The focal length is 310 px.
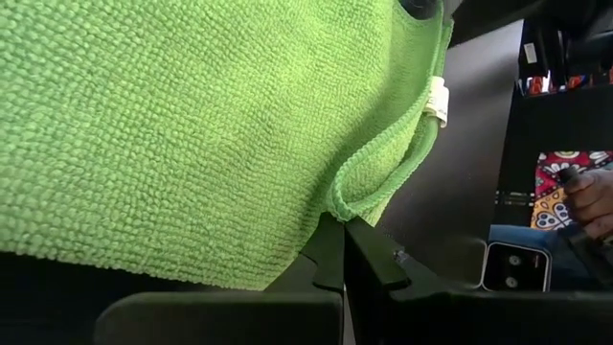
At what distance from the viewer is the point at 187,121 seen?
9.4 cm

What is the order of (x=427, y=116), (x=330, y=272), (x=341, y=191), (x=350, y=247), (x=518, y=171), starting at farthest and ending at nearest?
1. (x=518, y=171)
2. (x=427, y=116)
3. (x=341, y=191)
4. (x=350, y=247)
5. (x=330, y=272)

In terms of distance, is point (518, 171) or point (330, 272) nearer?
point (330, 272)

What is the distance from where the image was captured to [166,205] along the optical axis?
0.290 ft

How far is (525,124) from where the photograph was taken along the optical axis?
84.34 inches

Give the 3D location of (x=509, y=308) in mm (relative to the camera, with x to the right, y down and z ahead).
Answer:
(22, 15, 34)

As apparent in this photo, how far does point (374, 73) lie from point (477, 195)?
178 mm

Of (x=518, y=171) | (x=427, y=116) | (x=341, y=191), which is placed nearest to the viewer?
(x=341, y=191)

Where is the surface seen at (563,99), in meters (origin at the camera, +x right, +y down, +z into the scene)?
(1.757, -0.524, 2.116)

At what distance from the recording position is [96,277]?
0.083 metres

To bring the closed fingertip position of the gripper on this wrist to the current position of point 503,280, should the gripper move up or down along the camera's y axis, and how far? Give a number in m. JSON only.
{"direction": "down", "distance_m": 0.068}

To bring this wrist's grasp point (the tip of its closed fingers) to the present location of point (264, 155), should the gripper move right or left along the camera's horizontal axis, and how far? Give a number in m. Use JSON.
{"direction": "left", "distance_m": 0.026}

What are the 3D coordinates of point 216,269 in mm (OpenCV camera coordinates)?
(-29, 30, 98)

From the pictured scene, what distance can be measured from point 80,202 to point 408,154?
0.124 meters

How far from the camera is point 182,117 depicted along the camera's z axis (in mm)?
93

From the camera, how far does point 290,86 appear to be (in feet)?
0.386

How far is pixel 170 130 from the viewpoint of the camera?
3.56 inches

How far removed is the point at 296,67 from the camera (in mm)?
120

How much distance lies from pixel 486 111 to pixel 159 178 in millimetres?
282

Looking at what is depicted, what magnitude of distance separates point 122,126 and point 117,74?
0.045 ft

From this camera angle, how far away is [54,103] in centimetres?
7.4

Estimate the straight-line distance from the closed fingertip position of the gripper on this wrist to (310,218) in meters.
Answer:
0.013

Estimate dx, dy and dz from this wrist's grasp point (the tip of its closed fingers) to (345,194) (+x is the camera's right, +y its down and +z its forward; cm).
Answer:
(0.3, -1.2, 0.4)

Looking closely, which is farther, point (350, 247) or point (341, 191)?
point (341, 191)

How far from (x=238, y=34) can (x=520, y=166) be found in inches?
90.59

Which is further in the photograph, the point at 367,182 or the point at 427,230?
the point at 427,230
